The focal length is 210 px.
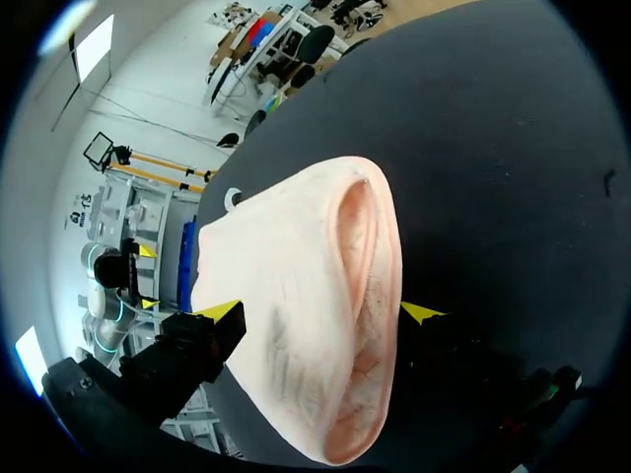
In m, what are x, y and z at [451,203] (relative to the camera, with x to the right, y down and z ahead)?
(0.064, -0.015, 0.087)

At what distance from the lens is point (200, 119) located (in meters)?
1.913

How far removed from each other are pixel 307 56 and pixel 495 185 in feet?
3.876

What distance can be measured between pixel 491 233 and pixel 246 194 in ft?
0.992

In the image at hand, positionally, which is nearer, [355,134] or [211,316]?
[211,316]

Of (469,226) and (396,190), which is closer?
(469,226)

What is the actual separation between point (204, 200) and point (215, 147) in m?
1.914

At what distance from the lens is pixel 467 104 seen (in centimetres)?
8.0

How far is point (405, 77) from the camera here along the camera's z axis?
0.114 m

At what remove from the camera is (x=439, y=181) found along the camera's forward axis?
9.3 centimetres

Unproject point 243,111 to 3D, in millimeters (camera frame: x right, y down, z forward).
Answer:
(-973, -1548, 2161)

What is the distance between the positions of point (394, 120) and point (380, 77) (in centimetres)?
5.7

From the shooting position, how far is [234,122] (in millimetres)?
2174

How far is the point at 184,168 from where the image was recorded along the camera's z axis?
1.827 m

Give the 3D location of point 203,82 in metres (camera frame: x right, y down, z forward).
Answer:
(-1.541, -2.013, 1.862)

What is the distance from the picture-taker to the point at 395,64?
12.2cm

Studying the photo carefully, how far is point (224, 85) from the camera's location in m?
1.469

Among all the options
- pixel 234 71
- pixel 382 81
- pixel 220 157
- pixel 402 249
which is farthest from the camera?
pixel 220 157

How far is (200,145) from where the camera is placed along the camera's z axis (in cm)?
193.9

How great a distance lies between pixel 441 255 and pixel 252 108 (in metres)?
2.841

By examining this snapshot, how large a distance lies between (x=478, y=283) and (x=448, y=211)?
0.038 meters

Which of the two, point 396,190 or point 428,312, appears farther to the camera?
point 396,190

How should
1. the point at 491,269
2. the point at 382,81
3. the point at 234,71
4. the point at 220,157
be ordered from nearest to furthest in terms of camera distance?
the point at 491,269 < the point at 382,81 < the point at 234,71 < the point at 220,157
